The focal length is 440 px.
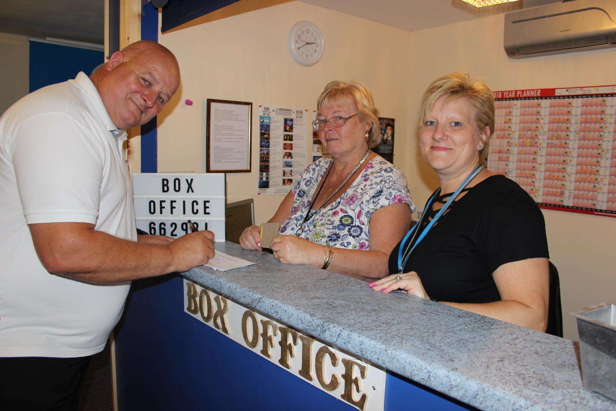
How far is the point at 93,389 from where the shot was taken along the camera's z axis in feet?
9.52

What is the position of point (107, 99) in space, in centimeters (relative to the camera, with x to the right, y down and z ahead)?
(-63, -33, 138)

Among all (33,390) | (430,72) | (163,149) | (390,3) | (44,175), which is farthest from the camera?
(430,72)

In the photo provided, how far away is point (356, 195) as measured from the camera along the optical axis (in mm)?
1845

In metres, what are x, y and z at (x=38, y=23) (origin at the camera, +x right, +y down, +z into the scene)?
(-3.29, -2.23, 5.38)

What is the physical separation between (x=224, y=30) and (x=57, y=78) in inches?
192

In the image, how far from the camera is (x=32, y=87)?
6.27 m

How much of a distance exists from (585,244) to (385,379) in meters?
2.83

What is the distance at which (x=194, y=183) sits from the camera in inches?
73.7

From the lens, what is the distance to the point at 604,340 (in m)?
0.59

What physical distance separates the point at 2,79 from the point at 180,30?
4831 mm

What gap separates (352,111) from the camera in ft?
6.66

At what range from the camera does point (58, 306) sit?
129 centimetres

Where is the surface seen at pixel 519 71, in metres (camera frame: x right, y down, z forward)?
(1.65, -1.04, 3.43)

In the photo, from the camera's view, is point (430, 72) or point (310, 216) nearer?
point (310, 216)

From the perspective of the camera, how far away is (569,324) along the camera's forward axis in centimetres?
316

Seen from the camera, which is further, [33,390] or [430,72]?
[430,72]

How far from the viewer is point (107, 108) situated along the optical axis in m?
1.38

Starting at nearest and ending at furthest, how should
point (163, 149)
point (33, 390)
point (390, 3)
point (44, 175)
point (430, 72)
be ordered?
1. point (44, 175)
2. point (33, 390)
3. point (163, 149)
4. point (390, 3)
5. point (430, 72)

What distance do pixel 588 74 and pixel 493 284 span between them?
255 centimetres

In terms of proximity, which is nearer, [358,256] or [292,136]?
[358,256]

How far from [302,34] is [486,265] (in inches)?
101

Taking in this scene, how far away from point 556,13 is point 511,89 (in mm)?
615
